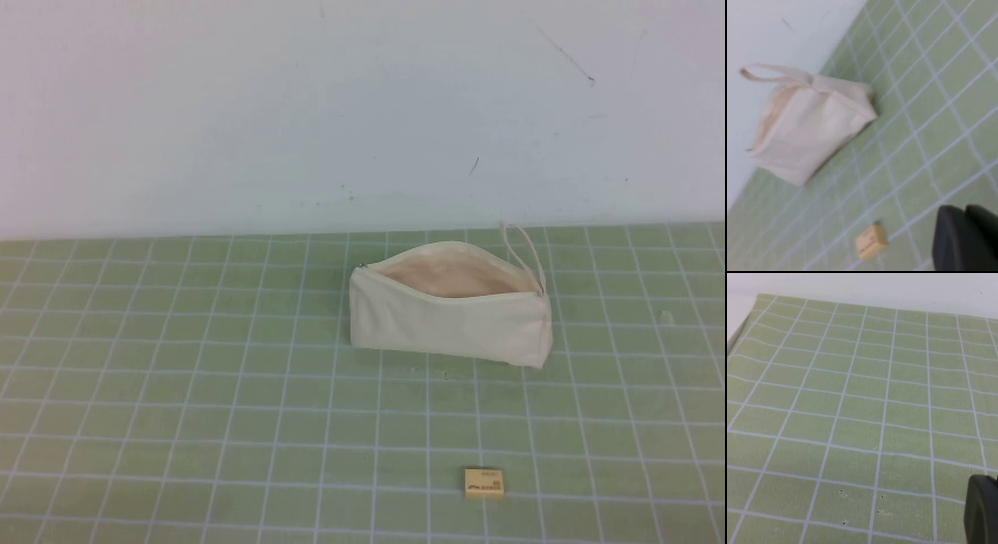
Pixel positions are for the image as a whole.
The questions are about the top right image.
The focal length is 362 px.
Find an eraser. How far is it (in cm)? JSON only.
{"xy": [870, 241], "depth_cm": 38.0}
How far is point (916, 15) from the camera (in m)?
0.436
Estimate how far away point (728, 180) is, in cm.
80.7
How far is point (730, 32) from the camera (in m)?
0.568
